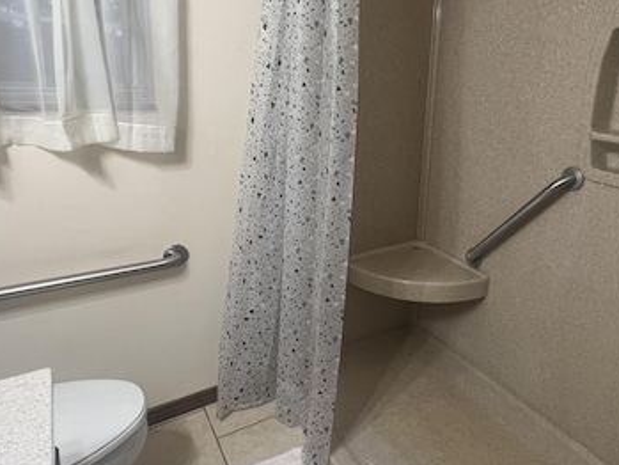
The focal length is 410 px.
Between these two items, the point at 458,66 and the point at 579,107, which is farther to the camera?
the point at 458,66

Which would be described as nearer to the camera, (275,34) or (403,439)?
(275,34)

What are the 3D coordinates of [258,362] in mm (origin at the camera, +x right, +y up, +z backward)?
(-164, -478, -1751)

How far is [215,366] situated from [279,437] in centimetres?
37

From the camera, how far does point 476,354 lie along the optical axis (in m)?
1.89

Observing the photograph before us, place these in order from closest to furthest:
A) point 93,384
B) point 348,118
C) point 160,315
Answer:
point 348,118 → point 93,384 → point 160,315

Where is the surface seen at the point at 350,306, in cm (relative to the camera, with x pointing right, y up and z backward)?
(23, -34, -210)

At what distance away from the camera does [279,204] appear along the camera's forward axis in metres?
1.53

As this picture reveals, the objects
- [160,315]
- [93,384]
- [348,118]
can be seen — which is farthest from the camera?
[160,315]

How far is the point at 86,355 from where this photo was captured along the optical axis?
5.35ft

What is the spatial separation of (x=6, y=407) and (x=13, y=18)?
3.22 feet

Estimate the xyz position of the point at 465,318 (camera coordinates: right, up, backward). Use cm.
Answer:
(75, -39, -190)

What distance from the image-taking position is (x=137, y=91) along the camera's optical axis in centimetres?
134

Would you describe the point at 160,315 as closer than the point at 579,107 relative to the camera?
No

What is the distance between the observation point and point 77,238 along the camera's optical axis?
148 centimetres

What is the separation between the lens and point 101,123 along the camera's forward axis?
1.31 metres

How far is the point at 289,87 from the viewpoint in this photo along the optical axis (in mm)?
1322

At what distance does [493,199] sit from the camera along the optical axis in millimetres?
1625

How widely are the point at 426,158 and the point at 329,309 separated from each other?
38.0 inches

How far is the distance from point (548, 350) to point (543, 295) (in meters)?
0.21

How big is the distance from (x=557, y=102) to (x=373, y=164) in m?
0.83

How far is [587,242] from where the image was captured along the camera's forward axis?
4.20 ft

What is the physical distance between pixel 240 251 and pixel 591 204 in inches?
48.6
